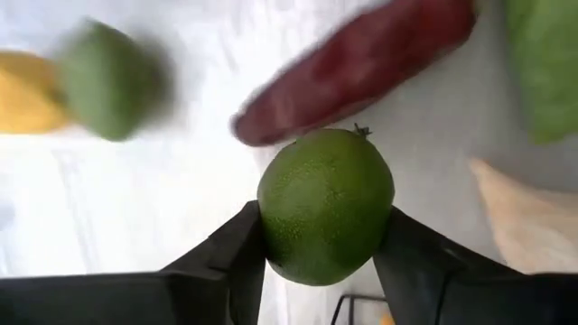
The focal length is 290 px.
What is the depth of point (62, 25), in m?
0.183
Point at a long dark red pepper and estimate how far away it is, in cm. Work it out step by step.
Pixel: (388, 44)
Edges: (332, 35), (375, 99)
Size in the image = sqrt((375 - 332)**2 + (99 - 35)**2) = 77 px
True size ~ 3.4 cm
Depth = focal length * true size / size in the image = 290 * 3.4 / 77 = 12.8 cm
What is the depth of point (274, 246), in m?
0.092
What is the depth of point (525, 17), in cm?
10.8
